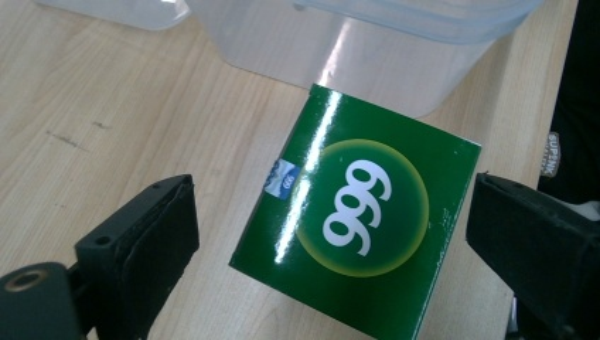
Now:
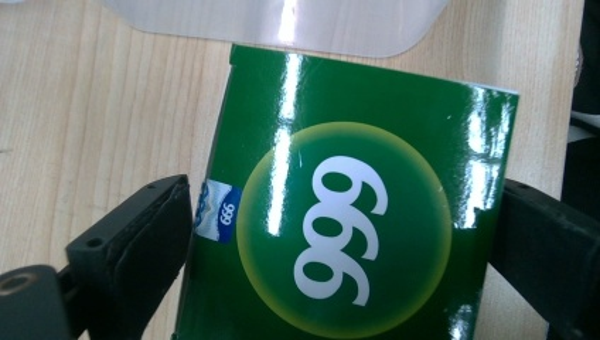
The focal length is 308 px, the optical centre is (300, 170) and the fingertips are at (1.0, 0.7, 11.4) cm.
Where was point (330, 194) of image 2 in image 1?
[355, 181]
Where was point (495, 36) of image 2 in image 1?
[487, 119]
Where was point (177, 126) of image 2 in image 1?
[239, 136]
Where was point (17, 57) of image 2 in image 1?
[137, 65]
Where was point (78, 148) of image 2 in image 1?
[161, 136]
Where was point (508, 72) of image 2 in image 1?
[494, 147]
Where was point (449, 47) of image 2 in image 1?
[452, 120]
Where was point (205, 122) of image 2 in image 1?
[261, 137]
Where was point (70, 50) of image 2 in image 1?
[175, 67]
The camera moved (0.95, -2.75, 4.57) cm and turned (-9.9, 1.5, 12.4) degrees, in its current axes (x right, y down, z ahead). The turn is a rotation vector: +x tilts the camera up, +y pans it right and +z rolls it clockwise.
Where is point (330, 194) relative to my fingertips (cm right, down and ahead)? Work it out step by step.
Match in image 1: (355, 181)
Lens distortion: small
Corrected for the turn = (355, 181) rotated by (9.9, -1.5, -12.4) degrees = (343, 117)
Parallax in y = 117 - 194 = -77 px
Pixels from centre = 117 - 170 = -53 px
Depth = (focal length * move down - pixels from centre * move ahead) / parallax = (308 * (-2.75) - (-53) * 4.57) / (-77) = (-847 - (-242.21)) / (-77) = -604.79 / (-77) = 7.9 cm
Right of the camera = (x - centre x) * depth / focal length = (330 - 300) * 7.9 / 308 = 0.8 cm
Down from the camera = (y - centre y) * depth / focal length = (194 - 170) * 7.9 / 308 = 0.6 cm
Offset = (right, down, depth) - fingertips = (0.8, 0.6, 7.9) - (1.0, 0.7, 11.4) = (-0.2, -0.1, -3.5) cm
Would closing now pinch that exact spot? maybe
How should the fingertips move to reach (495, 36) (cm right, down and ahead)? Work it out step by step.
Match in image 1: (487, 119)
Lens distortion: small
Corrected for the turn = (487, 119) rotated by (9.9, -1.5, -12.4) degrees = (465, 23)
Parallax in x = 465 - 495 = -30 px
Pixels from centre = 465 - 300 = 165 px
Depth = (focal length * move right - pixels from centre * move ahead) / parallax = (308 * 0.95 - 165 * 4.57) / (-30) = (292.6 - 754.05) / (-30) = -461.45 / (-30) = 15.4 cm
Right of the camera ~ 9.9 cm
Down from the camera ~ -6.8 cm
Offset = (right, down, depth) - fingertips = (9.9, -6.8, 15.4) - (1.0, 0.7, 11.4) = (8.9, -7.5, 4.0) cm
Would closing now pinch that exact spot? no
